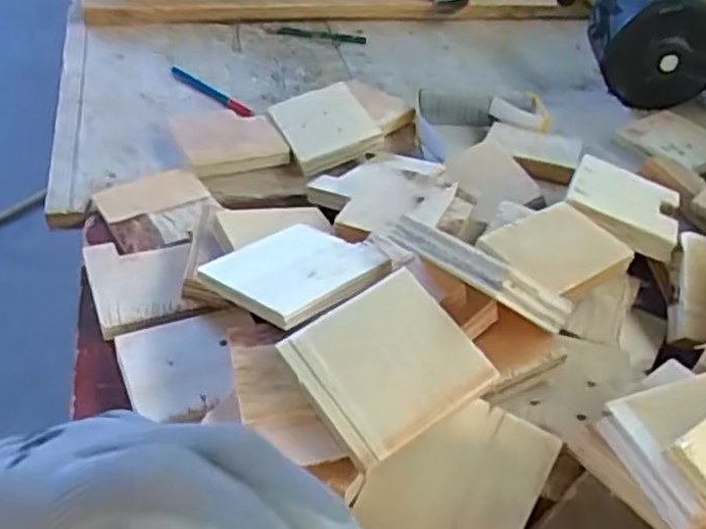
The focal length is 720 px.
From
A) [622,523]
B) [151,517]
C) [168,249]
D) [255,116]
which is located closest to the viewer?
[151,517]

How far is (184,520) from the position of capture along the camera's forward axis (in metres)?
0.174

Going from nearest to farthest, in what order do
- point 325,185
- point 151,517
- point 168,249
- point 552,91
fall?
1. point 151,517
2. point 168,249
3. point 325,185
4. point 552,91

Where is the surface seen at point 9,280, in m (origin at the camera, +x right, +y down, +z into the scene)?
(-0.702, 0.032, 1.465)

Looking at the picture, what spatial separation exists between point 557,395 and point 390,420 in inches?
5.29

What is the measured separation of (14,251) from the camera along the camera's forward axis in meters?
1.454

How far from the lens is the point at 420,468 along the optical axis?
1.285ft

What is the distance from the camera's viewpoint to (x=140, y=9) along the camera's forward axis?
0.822 metres

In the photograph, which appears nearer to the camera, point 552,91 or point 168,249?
point 168,249

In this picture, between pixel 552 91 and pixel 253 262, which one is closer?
pixel 253 262

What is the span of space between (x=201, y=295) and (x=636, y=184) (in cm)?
35.3

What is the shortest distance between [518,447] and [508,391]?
5.6 centimetres

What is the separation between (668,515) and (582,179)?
31.4 centimetres

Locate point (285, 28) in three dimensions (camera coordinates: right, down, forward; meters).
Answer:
(-0.081, -0.283, 0.861)

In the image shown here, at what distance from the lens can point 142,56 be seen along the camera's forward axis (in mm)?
767

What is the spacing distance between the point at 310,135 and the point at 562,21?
470mm

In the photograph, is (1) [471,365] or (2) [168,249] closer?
(1) [471,365]

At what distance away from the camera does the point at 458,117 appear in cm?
74.9

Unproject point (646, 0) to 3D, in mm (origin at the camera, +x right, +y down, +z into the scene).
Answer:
(310, -279, 765)

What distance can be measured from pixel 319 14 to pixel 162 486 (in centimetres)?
78.4

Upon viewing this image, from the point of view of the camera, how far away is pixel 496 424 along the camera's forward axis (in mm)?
393

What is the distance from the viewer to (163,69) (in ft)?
2.468

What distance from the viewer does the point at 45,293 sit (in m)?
1.472
